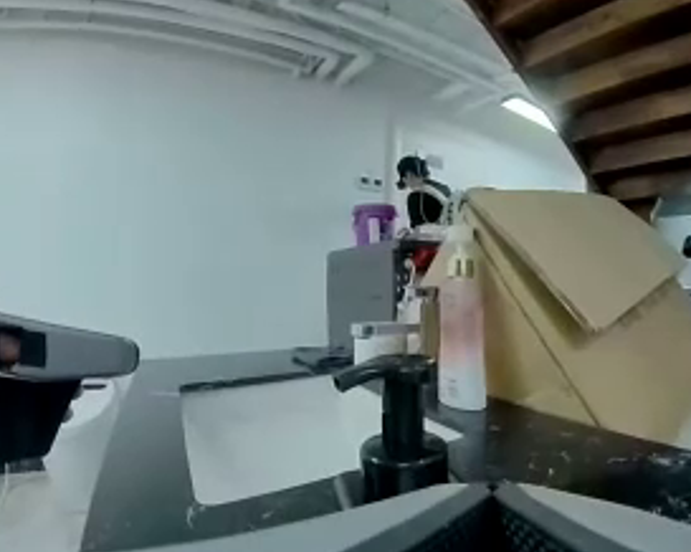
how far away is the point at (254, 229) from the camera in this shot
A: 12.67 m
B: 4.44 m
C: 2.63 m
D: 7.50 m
C
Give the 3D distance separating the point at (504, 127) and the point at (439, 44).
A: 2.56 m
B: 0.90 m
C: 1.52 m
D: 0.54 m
C
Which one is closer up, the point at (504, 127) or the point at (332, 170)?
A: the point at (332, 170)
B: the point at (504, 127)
A
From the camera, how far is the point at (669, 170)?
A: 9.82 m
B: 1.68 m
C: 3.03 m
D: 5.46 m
B
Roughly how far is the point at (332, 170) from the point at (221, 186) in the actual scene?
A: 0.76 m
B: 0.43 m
A
